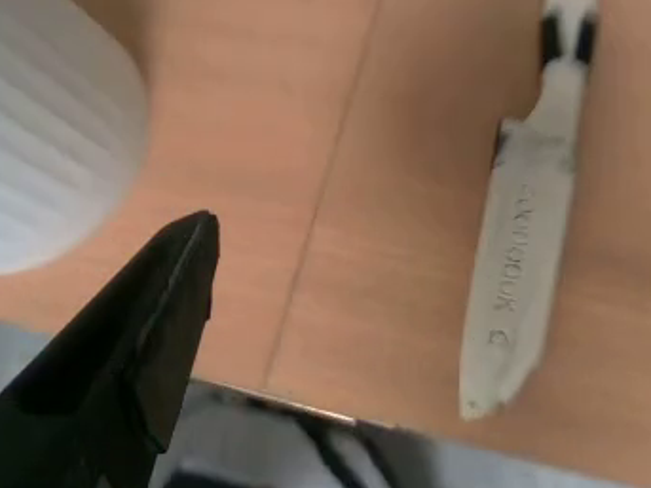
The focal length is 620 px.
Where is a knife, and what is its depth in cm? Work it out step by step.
Position in the image: (530, 198)
Opposite edges: (492, 174), (572, 188)
Apparent size = sqrt((572 - 492)^2 + (188 - 174)^2) = 81 px
Actual size ≈ 4.1 cm
Distance = focal length * actual size / apparent size = 620 * 4.1 / 81 = 31.4 cm
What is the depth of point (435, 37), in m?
0.346
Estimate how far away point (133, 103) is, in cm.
35.3
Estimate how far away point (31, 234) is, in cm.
32.3
